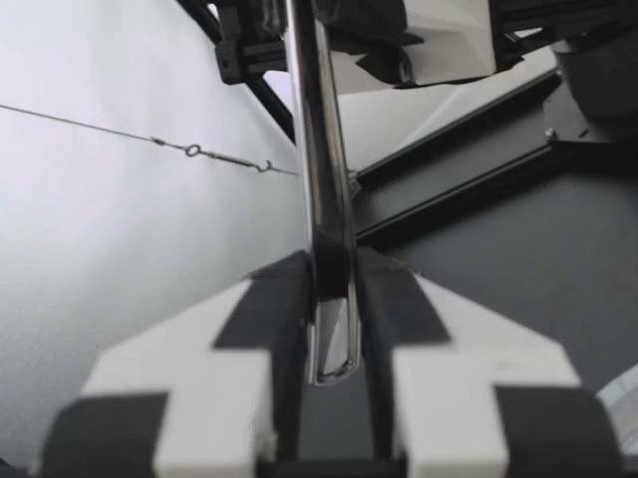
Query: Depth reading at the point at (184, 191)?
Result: 28.1 inches.
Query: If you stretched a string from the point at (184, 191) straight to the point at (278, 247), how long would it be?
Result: Close to 5.9 inches.
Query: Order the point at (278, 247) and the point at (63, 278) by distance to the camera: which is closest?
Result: The point at (63, 278) sits closer.
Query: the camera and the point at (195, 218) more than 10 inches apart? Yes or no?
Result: Yes.
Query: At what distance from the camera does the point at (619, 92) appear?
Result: Maybe 21.9 inches.
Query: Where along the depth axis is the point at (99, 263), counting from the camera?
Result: Maybe 23.6 inches.
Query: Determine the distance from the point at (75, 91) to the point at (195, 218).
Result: Roughly 7.1 inches.
